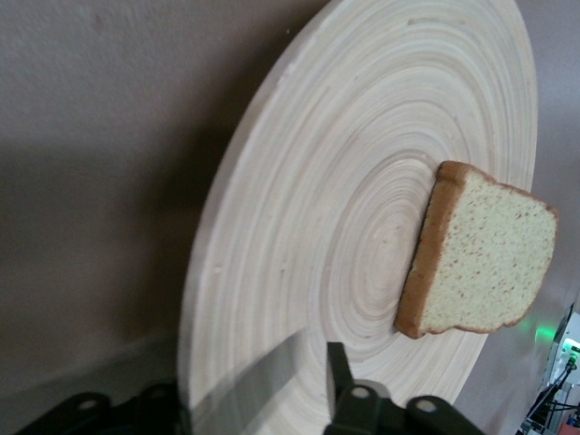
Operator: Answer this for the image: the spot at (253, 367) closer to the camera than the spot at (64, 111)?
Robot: no
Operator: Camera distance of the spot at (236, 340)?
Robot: Approximately 12.4 centimetres.
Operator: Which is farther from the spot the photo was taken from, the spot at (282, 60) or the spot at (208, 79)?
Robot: the spot at (208, 79)
